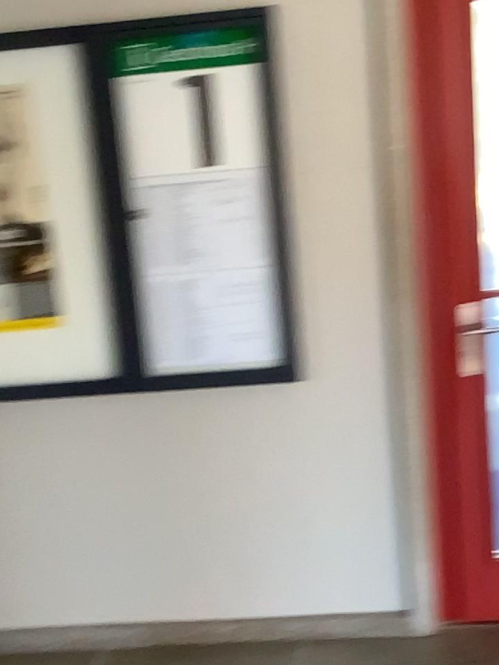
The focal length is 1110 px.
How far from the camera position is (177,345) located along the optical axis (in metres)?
3.60

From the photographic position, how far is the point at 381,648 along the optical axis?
3.53 meters

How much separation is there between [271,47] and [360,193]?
1.68 ft

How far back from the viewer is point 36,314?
3621 millimetres

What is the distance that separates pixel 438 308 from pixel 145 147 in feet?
3.40

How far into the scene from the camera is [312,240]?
11.4 ft

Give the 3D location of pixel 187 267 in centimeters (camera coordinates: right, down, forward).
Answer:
(-19, -21, 354)

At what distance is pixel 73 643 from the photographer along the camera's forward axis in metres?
3.75

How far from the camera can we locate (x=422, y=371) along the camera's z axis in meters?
3.50

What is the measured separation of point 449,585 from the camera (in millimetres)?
3642

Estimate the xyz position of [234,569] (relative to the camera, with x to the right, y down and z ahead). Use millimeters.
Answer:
(-49, 795, 3696)

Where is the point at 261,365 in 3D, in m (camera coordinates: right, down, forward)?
(0.04, 0.11, 3.58)

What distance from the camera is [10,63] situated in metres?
3.49

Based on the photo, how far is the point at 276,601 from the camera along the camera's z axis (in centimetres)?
369
